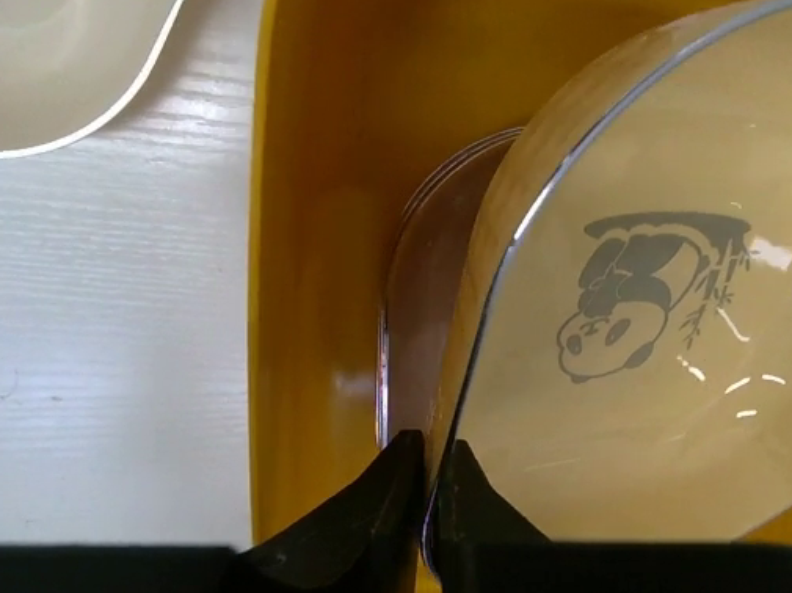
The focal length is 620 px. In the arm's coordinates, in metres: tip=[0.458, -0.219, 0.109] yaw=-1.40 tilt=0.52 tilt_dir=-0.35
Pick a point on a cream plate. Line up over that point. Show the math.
Cream plate: pixel (49, 66)
Going straight down, the gripper lands at: (377, 333)
Offset right in the image ~ -0.086 m
Offset up in the image ~ 0.084 m
Image right, in the arm's axes = (cos(yaw), sin(yaw)) = (cos(-1.40), sin(-1.40)) = (0.170, -0.985)
Image up, in the arm's axes = (-sin(yaw), cos(yaw)) = (0.985, 0.170)
Move = offset right * image right + offset up * image up = -0.086 * (0.170, -0.985) + 0.084 * (0.985, 0.170) = (0.068, 0.099) m
New position = tip + move = (0.458, -0.219) + (0.068, 0.099) = (0.526, -0.120) m
Length of the move = sqrt(0.068**2 + 0.099**2) = 0.120 m
Lined up to begin with (within 0.02 m)? 0.120 >= 0.02, so no
